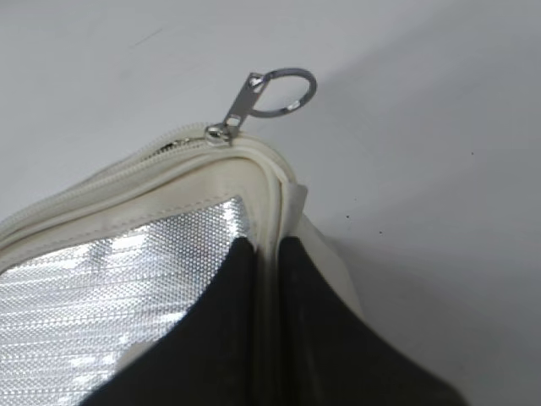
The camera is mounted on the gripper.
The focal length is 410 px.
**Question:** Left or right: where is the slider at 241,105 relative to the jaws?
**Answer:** left

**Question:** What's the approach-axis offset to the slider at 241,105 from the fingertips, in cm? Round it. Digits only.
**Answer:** 19

